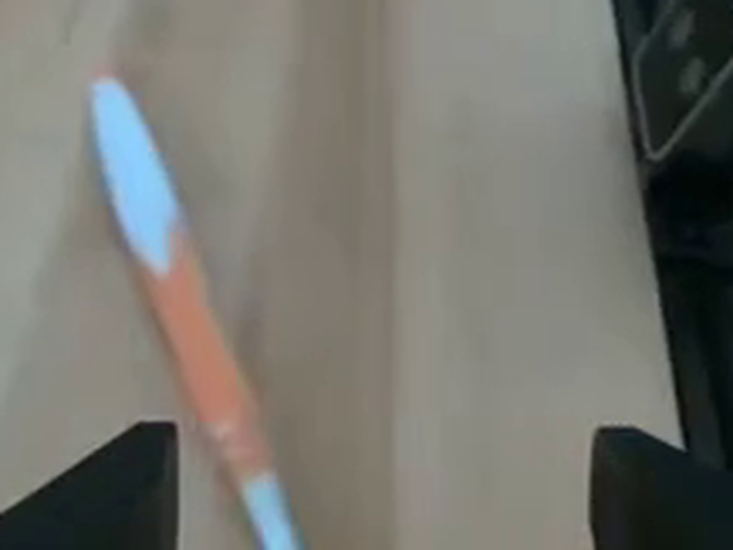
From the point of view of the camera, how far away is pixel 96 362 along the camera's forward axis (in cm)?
21.9

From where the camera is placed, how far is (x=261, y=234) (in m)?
0.251

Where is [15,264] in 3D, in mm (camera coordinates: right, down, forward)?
(-75, -2, 229)

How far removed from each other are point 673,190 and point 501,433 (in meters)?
0.087

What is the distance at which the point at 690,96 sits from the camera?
26.7 centimetres

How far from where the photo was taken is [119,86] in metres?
0.265

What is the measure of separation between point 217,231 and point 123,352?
0.040 metres

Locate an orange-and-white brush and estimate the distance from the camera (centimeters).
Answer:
(221, 433), 21.2 centimeters

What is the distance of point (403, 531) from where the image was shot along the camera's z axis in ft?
0.695

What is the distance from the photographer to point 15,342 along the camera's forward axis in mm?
217

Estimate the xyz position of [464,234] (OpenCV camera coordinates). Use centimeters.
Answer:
(2.3, -1.0, 26.6)

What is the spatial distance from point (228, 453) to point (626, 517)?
0.404 feet

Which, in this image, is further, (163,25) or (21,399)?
(163,25)

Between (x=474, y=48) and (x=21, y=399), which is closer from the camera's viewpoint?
(x=21, y=399)

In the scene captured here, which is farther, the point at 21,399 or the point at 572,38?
the point at 572,38

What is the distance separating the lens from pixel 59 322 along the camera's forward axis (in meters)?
0.223

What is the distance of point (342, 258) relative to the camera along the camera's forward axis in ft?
0.826

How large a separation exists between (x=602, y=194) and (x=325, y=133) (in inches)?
2.86
